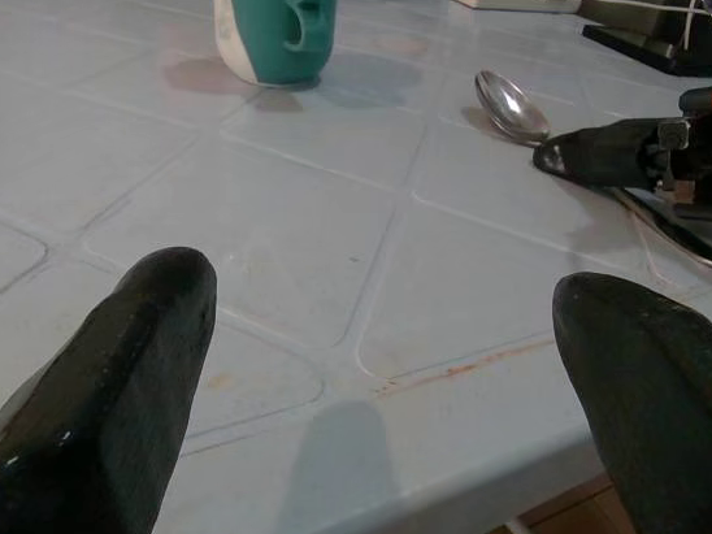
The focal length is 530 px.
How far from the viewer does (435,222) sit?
22.9 centimetres

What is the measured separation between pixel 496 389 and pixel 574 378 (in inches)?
2.60

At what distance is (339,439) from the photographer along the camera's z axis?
0.455ft

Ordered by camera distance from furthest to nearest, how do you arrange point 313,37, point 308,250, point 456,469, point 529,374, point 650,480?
point 313,37, point 308,250, point 529,374, point 456,469, point 650,480

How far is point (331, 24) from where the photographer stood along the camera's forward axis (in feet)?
1.060

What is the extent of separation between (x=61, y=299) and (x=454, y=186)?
176 millimetres

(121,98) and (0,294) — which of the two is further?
(121,98)

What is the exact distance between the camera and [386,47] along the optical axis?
1.478 ft

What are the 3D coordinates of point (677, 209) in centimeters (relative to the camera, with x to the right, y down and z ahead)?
(14.4, -2.6, 23.4)

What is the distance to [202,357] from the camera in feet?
0.315

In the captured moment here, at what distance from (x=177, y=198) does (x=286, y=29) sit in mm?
139

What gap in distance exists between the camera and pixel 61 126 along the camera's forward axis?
264mm

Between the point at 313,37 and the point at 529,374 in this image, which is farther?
the point at 313,37

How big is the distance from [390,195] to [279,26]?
134 mm

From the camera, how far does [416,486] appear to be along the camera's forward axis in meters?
0.131

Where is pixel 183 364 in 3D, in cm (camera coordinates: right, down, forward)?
(-2.7, 1.5, 8.3)

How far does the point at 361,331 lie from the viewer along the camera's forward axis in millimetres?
171

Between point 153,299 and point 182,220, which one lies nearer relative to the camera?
point 153,299

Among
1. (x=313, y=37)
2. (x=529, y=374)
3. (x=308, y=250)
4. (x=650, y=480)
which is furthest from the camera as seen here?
(x=313, y=37)

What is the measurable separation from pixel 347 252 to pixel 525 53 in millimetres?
394

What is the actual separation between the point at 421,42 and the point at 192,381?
0.464 meters

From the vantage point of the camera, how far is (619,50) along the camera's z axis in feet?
1.886

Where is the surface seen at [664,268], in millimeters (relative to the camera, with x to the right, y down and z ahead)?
(130, 0, 222)
